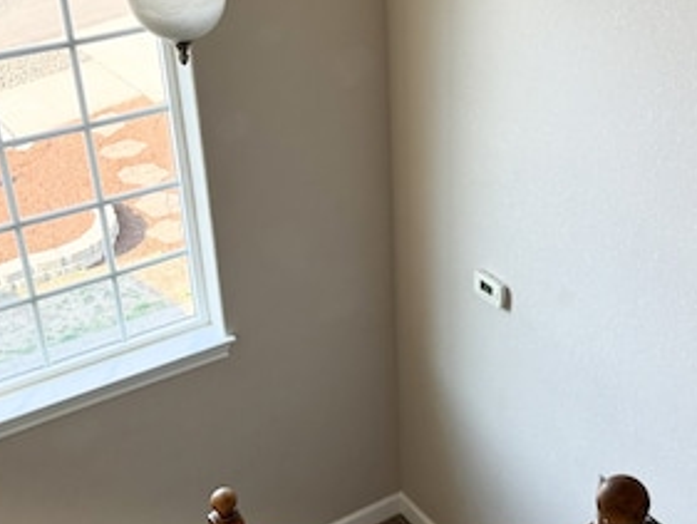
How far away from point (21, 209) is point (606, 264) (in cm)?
190

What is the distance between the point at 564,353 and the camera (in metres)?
3.66

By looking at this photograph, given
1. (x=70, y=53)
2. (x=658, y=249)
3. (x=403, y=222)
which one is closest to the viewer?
(x=658, y=249)

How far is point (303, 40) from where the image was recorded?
394cm

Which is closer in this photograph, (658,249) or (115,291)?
(658,249)

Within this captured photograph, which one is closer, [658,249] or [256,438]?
[658,249]

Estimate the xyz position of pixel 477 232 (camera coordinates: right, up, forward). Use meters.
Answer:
(0.45, 0.10, 3.93)

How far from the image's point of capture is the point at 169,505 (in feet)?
14.5

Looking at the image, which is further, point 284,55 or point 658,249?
point 284,55

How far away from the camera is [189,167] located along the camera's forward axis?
13.1ft

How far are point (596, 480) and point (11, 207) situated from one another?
6.91 ft

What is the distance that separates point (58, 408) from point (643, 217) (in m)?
2.10

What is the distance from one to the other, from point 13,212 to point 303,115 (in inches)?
40.5

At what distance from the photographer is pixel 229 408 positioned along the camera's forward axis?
4.38 metres

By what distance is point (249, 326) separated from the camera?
4288mm

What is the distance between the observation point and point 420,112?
4.06m

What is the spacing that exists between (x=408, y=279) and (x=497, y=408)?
0.66 meters

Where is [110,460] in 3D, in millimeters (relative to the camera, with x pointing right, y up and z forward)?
(-857, -720, 4200)

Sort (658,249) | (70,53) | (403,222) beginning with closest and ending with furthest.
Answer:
(658,249)
(70,53)
(403,222)

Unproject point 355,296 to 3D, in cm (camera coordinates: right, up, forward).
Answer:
(3, -14, 450)

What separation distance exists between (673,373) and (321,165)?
1582 millimetres

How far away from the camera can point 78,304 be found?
4.08 meters

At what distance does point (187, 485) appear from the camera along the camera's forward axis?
4426 millimetres
